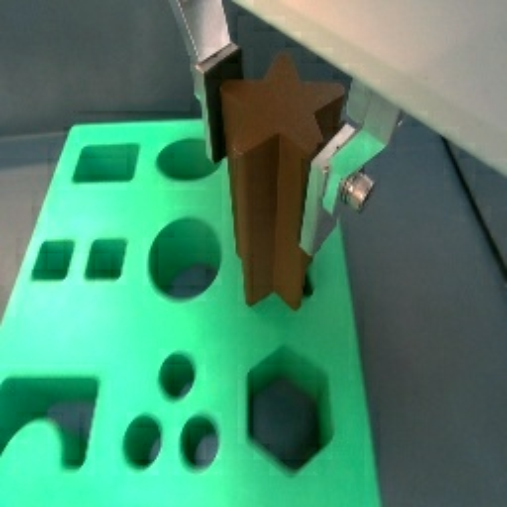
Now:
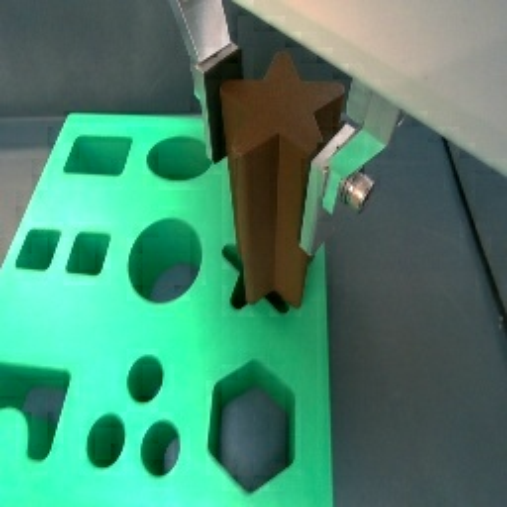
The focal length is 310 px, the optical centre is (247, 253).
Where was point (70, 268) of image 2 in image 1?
[88, 275]
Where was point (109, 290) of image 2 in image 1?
[131, 292]
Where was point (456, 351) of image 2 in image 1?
[471, 320]
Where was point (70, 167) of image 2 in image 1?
[78, 177]
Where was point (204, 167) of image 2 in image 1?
[213, 166]
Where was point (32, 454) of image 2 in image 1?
[66, 464]
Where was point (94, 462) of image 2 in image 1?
[132, 463]
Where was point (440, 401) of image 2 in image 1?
[461, 369]
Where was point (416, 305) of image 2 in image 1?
[429, 281]
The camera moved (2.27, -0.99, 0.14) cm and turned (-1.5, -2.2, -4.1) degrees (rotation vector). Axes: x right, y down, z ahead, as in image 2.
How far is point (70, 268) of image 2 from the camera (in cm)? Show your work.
Same point in image 1: (88, 275)
Lens distortion: small
Corrected for the turn = (88, 275) rotated by (1.5, 2.2, 4.1) degrees = (102, 256)
Parallax in x = 102 - 70 = 32 px
Pixels from centre = 102 - 247 = -145 px
Depth = (focal length * move right - pixels from centre * move ahead) / parallax = (310 * 2.27 - (-145) * 0.14) / 32 = (703.7 - (-20.3)) / 32 = 724 / 32 = 22.6 cm
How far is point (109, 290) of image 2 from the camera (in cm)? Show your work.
Same point in image 1: (131, 292)
Lens distortion: small, but non-square pixels can throw off triangulation
Depth by eye ~ 20.9 cm
